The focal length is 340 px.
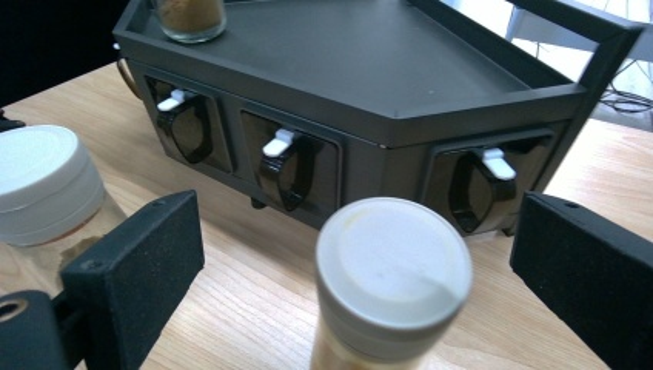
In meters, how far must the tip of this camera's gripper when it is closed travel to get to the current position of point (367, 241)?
0.013

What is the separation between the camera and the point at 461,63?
239mm

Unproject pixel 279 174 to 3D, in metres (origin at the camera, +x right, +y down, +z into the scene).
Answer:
(-0.027, -0.006, 0.194)

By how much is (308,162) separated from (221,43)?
0.451 ft

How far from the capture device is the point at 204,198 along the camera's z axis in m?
0.294

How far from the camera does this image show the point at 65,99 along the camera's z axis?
1.402 feet

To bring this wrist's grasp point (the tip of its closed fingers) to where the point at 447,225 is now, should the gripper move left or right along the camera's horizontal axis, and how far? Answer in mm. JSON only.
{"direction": "right", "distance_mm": 32}

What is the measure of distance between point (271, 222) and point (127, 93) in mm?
313

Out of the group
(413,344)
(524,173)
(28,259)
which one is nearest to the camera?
(413,344)

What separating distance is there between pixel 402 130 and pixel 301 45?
14.6 centimetres

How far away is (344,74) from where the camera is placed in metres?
0.228

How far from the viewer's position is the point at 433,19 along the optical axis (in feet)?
1.009

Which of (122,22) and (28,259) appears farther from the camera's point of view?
(122,22)

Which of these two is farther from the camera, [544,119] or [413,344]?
[544,119]

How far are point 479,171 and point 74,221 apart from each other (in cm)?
20.1

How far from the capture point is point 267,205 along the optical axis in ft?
0.934

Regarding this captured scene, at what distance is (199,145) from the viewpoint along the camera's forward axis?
0.264m

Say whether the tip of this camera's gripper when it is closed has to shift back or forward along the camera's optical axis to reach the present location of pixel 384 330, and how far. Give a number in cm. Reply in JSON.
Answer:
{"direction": "back", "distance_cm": 2.2}

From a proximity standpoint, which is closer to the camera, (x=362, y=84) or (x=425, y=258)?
(x=425, y=258)

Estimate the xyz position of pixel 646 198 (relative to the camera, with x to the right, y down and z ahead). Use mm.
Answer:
(280, 11, 291)

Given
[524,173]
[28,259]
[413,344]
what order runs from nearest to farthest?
[413,344], [28,259], [524,173]

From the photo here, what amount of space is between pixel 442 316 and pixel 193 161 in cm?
22.5

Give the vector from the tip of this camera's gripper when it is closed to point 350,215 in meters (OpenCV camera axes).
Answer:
(0.000, 0.004, 0.004)

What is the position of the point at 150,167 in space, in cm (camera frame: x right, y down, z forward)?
(-17.1, -1.8, 32.5)

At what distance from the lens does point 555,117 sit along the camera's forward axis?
0.183 meters

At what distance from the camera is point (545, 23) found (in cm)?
153.8

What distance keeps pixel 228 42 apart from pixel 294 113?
128 millimetres
